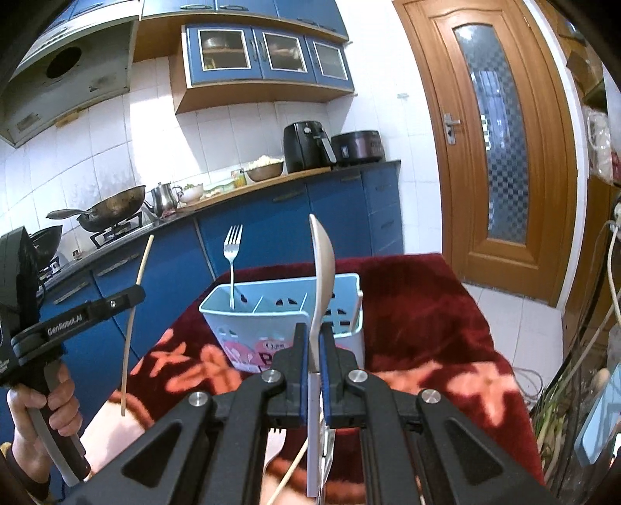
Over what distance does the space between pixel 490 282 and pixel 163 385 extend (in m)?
1.589

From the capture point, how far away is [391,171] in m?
1.316

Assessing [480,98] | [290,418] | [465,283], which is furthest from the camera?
[465,283]

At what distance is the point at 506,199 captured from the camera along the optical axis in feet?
3.034

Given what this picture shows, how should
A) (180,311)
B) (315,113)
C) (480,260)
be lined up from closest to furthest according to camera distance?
1. (180,311)
2. (480,260)
3. (315,113)

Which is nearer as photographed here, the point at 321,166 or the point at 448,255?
the point at 321,166

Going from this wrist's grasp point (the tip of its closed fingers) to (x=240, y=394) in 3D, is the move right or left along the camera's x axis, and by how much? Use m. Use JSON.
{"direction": "left", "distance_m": 0.024}

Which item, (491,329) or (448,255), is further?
(448,255)

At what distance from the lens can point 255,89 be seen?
0.941 m

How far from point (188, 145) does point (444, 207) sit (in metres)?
1.481

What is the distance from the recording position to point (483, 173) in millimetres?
965

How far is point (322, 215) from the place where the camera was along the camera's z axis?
3.346 ft

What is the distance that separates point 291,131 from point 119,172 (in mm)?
907

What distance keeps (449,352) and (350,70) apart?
5.705 ft

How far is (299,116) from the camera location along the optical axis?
1377 millimetres

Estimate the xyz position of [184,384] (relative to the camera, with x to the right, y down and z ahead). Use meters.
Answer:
(-0.184, 0.167, 0.282)

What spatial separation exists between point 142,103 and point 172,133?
0.873 ft

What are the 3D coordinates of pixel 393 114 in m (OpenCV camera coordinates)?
(0.509, -0.958, 1.185)

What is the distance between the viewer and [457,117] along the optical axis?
916mm

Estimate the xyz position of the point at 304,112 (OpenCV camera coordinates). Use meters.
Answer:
(-0.048, -1.086, 1.389)

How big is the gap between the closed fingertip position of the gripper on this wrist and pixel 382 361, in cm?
20.3

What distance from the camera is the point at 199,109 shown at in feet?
3.163

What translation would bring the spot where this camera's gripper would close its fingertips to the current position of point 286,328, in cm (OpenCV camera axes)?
(-2.6, 2.4, 10.9)

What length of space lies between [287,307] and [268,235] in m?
0.598

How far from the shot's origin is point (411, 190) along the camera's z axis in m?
1.364

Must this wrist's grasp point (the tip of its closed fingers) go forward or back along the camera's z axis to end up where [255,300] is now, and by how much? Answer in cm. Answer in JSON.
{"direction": "forward", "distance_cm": 18.2}
